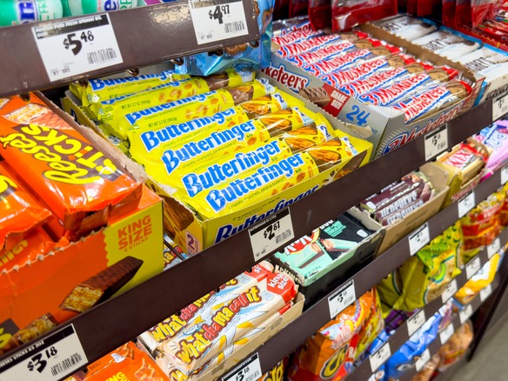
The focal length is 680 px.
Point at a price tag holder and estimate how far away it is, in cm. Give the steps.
Position in the image: (76, 46)
Edges: (37, 50), (116, 41)
Size in pixels = √((116 − 37)² + (50 − 41)²) = 80 px
Physical size ≈ 6.1 cm
Depth = focal length × physical size ÷ size in pixels = 680 × 6.1 ÷ 80 = 51.9 cm
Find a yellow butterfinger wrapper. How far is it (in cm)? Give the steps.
Position in the image: (222, 143)
Edges: (145, 168), (310, 119)
Size in pixels = √((310 − 145)² + (168 − 119)²) = 172 px
Physical size ≈ 19.0 cm
Depth = focal length × physical size ÷ size in pixels = 680 × 19.0 ÷ 172 = 75.1 cm
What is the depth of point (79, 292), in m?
0.570
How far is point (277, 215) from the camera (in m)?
0.686
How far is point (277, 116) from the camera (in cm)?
80.2
